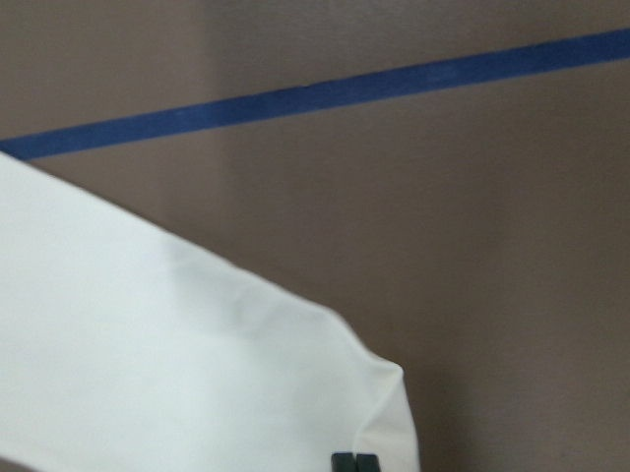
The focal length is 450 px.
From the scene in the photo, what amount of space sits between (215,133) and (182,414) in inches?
4.71

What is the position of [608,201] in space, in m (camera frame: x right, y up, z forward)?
(0.107, 0.012, 0.166)

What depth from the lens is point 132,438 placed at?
0.199 meters

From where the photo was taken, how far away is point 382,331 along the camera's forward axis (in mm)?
182

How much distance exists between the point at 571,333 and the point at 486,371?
0.114 ft

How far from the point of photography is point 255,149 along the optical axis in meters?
0.179

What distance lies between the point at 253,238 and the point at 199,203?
1.03 inches

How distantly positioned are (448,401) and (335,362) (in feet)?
0.157

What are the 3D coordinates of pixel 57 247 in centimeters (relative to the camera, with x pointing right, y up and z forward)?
(-10.9, -0.5, 19.2)

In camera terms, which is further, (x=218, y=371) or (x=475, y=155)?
(x=218, y=371)

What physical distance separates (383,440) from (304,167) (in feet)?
0.365

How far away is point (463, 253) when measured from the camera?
175 mm

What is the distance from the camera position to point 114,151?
0.608 feet

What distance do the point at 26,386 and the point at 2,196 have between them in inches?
3.35

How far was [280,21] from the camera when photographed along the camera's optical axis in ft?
0.563

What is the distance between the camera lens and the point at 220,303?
0.614 ft

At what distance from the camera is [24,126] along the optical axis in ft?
0.617

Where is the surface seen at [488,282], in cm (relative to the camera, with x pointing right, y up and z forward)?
(6.6, -1.9, 17.5)

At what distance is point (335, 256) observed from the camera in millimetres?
180

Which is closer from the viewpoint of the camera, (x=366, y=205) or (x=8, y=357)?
(x=366, y=205)
